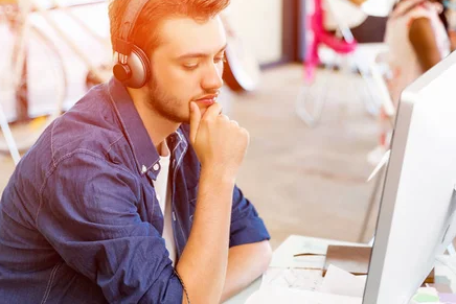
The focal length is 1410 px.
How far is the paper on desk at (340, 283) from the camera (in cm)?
233.9
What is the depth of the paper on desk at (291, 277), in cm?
243.6
